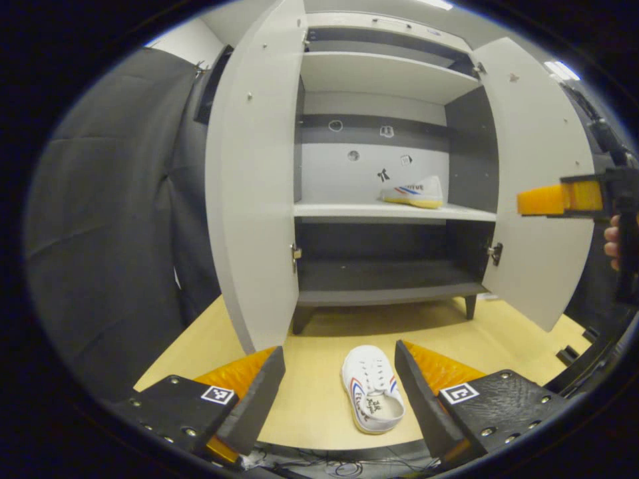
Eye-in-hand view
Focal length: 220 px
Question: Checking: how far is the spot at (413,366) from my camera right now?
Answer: 3.9 inches

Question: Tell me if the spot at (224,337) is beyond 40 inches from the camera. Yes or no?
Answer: no

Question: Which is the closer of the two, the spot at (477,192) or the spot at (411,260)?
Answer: the spot at (477,192)

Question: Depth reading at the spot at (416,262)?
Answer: 23.2 inches

